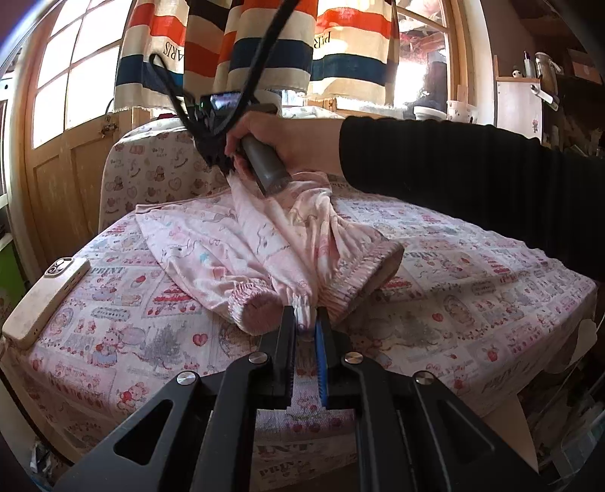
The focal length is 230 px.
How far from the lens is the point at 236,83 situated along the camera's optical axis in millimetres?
300

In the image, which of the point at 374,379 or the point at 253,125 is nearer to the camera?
the point at 374,379

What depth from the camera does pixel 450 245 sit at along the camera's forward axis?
0.854ft

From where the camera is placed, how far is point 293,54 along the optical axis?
0.297m

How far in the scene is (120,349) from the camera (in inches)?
4.34

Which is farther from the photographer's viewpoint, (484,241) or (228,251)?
(484,241)

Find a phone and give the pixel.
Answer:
(45, 295)

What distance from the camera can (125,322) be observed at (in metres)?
0.132

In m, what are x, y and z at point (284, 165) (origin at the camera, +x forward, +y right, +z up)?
(0.217, -0.016, 0.087)

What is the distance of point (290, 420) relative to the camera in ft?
0.302

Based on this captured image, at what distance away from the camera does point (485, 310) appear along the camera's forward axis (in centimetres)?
15.5

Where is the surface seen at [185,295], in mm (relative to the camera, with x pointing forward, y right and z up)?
(165, -91, -32)

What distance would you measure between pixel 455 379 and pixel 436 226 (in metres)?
0.275

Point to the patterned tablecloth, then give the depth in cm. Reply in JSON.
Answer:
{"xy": [473, 303], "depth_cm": 16.4}

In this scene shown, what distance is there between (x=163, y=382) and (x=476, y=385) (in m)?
0.187

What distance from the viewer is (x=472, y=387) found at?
0.097 meters

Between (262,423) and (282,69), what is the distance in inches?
17.66

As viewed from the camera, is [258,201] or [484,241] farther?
[484,241]

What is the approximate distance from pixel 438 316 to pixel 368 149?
14.3cm
